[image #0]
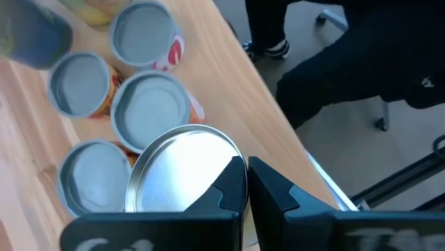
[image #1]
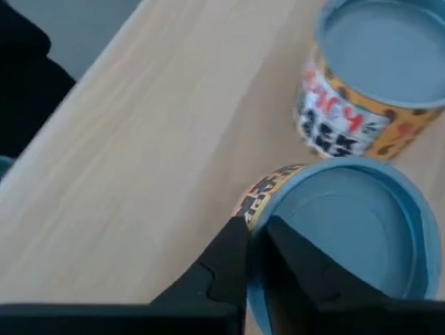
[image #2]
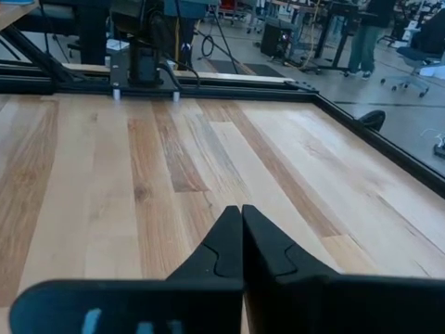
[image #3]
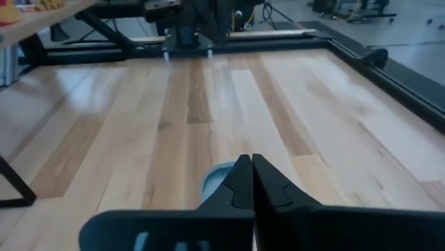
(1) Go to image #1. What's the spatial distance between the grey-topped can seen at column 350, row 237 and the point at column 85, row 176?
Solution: 12.3 cm
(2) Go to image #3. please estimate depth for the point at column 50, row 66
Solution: 53.8 cm
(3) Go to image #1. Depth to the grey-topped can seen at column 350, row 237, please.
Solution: 11.3 cm
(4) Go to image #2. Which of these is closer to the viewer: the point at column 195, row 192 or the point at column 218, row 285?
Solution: The point at column 218, row 285
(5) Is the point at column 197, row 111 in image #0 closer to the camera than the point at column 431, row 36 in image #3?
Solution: Yes
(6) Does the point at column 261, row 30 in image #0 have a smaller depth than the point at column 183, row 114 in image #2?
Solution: No
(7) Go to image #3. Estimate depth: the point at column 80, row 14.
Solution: 47.3 cm
